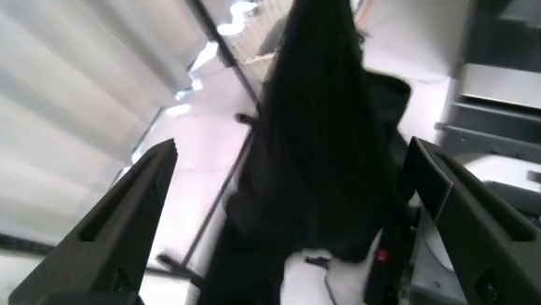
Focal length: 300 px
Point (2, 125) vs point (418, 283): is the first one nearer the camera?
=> No.
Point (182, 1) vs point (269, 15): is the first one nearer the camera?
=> No.
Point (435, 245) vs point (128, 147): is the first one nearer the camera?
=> Yes.
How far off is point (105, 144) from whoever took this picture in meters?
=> About 1.423 meters.
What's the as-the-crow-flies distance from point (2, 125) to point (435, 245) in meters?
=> About 1.350 meters.
